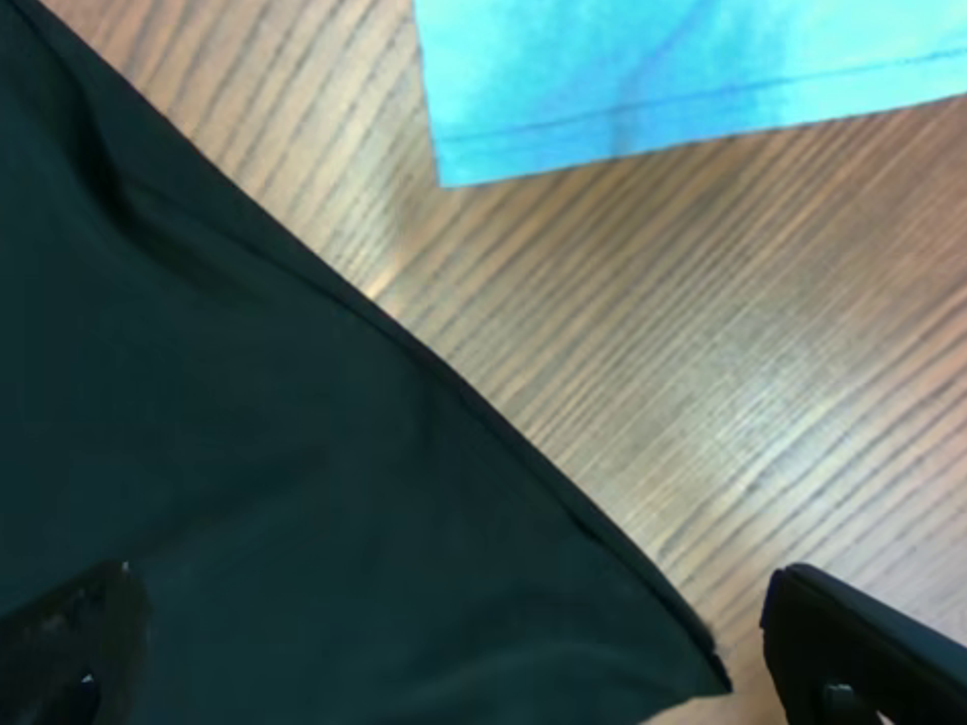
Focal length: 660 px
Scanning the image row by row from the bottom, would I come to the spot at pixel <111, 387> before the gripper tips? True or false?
false

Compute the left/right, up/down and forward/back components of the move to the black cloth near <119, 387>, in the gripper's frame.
14.2 centimetres left, 5.6 centimetres down and 17.2 centimetres forward

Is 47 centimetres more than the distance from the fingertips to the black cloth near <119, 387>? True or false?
true

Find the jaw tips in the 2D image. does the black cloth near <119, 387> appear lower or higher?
higher

